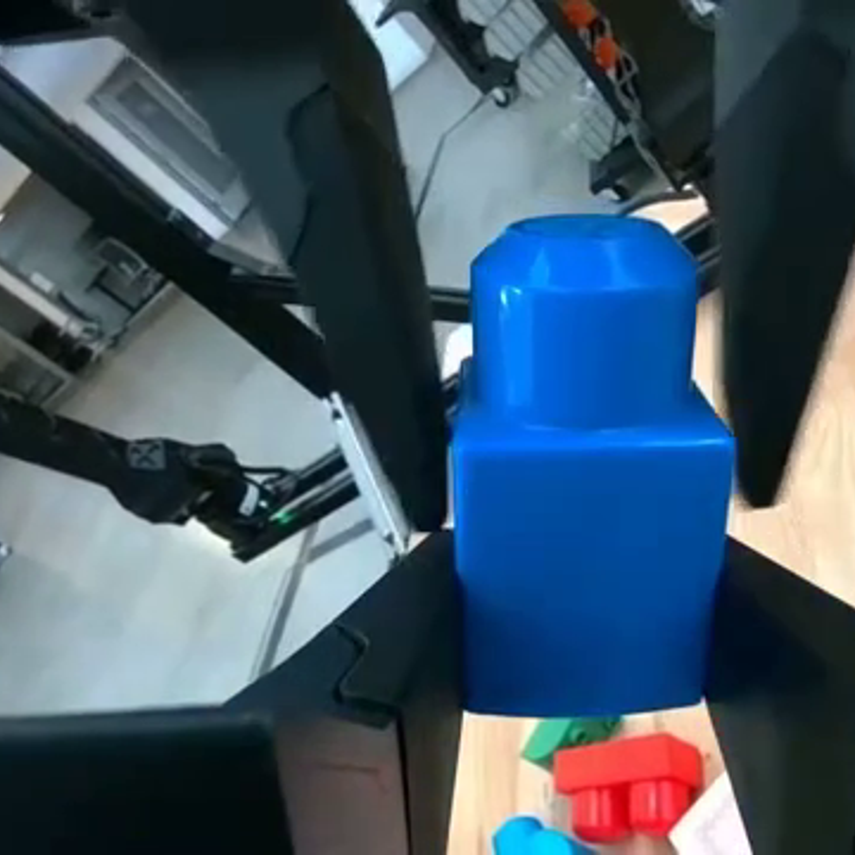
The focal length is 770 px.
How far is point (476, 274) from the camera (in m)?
0.090
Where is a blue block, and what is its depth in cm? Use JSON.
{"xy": [592, 442], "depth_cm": 8.3}
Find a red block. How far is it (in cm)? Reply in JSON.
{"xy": [630, 780], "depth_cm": 34.1}
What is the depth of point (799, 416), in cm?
9.0
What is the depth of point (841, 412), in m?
0.424
